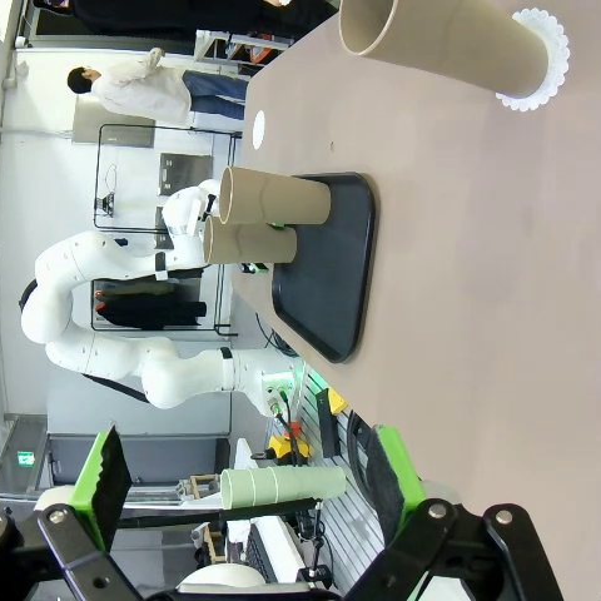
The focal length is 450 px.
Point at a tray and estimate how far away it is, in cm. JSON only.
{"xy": [319, 291], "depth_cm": 70.3}
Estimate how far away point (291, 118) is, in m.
0.833
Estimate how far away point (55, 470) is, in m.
4.591
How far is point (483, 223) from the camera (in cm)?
36.3
